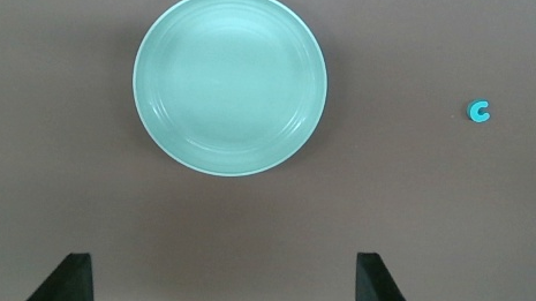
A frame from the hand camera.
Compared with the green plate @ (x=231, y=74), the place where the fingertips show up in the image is lower.
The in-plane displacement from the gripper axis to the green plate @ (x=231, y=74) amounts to 14 millimetres to the left and 55 millimetres up.
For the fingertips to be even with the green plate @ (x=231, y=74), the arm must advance 314 millimetres.
